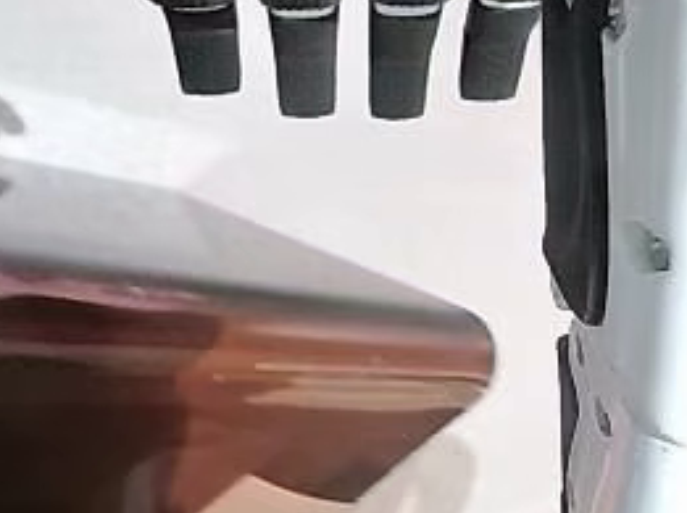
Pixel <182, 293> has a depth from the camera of twelve inches.
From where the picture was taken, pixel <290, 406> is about fourteen inches away.
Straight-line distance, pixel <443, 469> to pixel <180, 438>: twenty-four inches.
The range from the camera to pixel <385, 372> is fourteen inches.
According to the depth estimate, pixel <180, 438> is thirteen inches from the camera.
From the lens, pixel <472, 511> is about thirty-seven inches away.
